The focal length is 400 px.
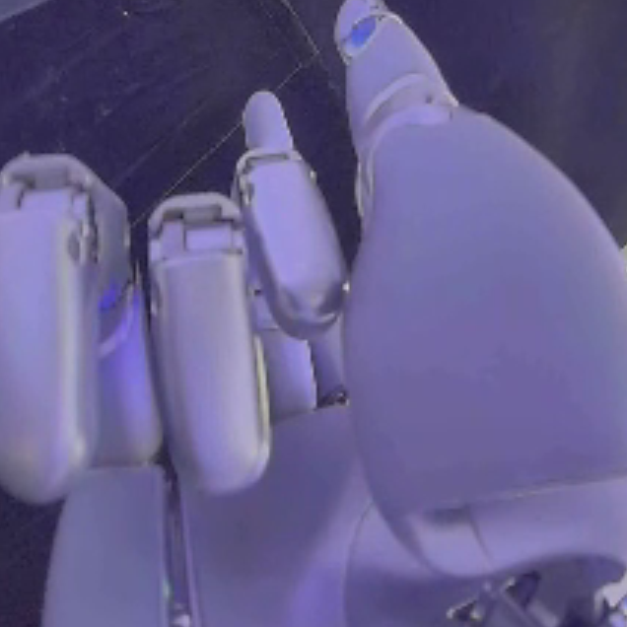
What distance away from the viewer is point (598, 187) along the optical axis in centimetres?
87.8

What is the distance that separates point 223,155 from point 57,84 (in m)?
0.34

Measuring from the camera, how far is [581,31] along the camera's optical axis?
25.36 inches

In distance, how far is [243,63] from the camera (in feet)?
2.63

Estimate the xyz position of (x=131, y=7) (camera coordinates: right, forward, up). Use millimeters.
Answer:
(-385, 658, 452)

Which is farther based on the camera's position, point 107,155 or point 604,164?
point 604,164

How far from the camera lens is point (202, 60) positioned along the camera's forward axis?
75.0cm

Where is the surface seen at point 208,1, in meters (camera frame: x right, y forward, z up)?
(-0.251, 0.745, 0.521)

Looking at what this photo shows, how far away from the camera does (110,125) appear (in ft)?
2.17

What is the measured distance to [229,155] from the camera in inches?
30.78

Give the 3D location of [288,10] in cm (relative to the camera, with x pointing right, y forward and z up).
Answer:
(-8.1, 86.0, 58.5)

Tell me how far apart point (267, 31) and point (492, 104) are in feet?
1.85

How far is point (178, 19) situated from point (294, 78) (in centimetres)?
29.4

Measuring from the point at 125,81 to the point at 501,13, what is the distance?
2.631 ft

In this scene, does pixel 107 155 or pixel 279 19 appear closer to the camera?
pixel 107 155

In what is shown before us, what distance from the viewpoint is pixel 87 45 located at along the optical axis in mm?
622

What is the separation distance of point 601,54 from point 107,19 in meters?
1.07

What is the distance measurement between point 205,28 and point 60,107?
33.2 cm

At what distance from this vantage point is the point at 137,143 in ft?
2.27

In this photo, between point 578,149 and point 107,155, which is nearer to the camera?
point 107,155

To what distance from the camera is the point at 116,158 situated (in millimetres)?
673
